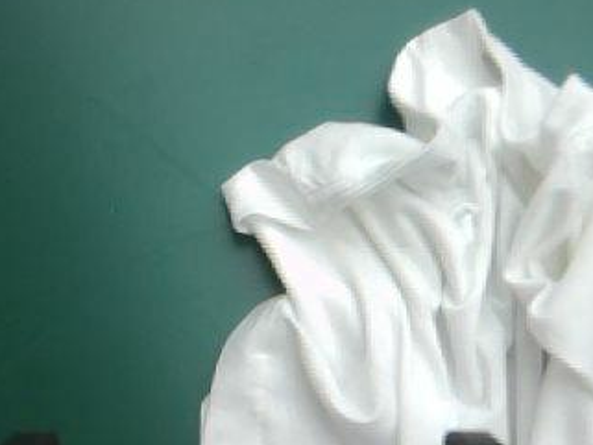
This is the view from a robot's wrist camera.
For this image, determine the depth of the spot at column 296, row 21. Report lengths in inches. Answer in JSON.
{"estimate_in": 16.9}
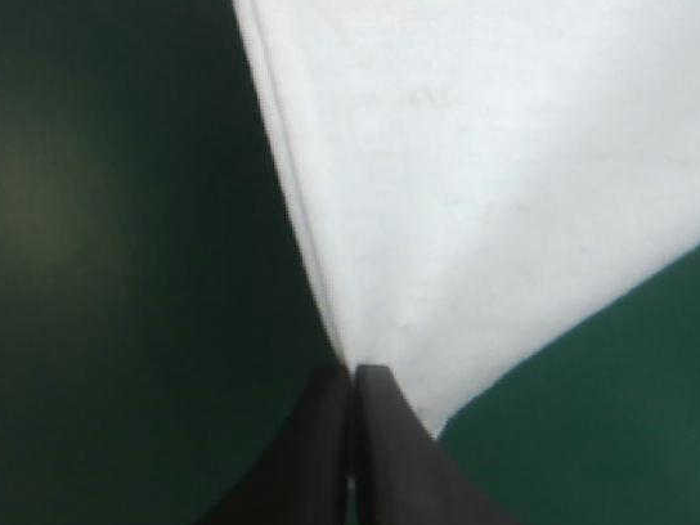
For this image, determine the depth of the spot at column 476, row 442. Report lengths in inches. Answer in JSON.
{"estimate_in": 7.4}
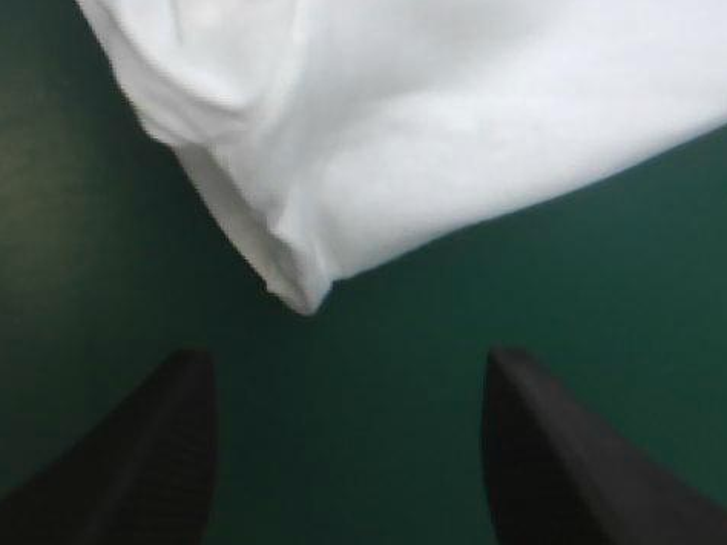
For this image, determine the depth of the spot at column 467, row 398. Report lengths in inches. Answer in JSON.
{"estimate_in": 7.3}
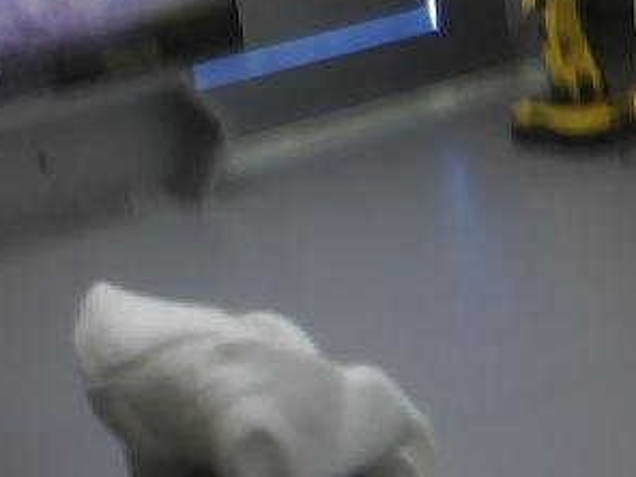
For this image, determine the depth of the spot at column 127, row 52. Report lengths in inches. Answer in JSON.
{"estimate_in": 148.2}
